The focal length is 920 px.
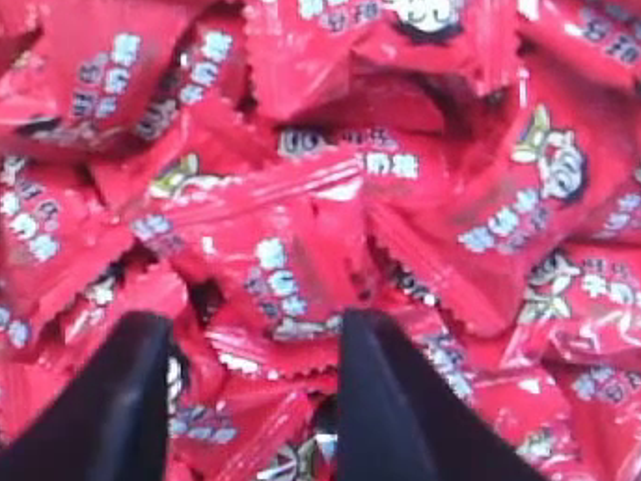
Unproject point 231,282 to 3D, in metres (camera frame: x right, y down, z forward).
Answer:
(-0.014, 0.007, 0.148)

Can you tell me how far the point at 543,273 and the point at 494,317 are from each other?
0.055ft

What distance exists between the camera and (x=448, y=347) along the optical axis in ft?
0.556

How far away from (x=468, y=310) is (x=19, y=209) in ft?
0.255

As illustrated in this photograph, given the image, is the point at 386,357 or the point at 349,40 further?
the point at 349,40

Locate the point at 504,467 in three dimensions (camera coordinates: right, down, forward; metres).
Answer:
(0.016, 0.019, 0.085)

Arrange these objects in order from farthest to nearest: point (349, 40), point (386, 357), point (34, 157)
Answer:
point (34, 157) → point (349, 40) → point (386, 357)

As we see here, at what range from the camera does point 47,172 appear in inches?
6.23

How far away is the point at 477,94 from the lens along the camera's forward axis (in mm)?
136

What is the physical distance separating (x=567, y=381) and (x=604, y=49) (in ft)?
0.226

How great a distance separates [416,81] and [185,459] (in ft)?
0.259

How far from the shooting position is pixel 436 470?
8.3 centimetres

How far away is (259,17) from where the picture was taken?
14.0 cm

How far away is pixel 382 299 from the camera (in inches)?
6.08

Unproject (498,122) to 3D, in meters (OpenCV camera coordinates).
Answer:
(0.028, -0.019, 0.147)

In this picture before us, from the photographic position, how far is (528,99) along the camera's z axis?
0.472 feet

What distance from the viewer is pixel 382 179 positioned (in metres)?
0.156

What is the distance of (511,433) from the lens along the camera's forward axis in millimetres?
173

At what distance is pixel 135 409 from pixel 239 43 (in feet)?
0.251

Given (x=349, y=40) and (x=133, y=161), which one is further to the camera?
(x=133, y=161)

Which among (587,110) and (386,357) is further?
(587,110)

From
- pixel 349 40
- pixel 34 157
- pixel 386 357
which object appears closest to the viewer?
pixel 386 357
